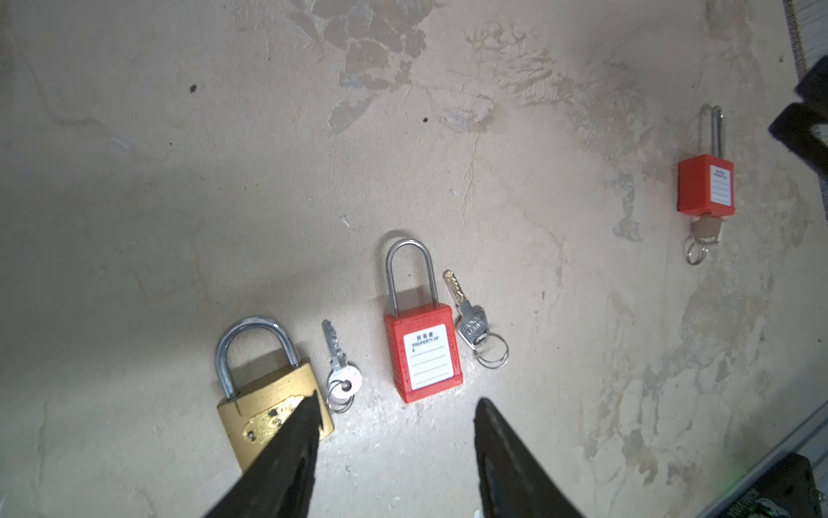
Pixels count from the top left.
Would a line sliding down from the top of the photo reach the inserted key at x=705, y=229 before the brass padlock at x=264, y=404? yes
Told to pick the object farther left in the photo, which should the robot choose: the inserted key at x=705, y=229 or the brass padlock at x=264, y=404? the brass padlock
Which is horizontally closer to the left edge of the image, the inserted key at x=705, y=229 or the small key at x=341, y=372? the small key
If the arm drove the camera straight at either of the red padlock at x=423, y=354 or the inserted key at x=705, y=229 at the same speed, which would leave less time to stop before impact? the red padlock
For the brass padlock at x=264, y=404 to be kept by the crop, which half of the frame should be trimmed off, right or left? right
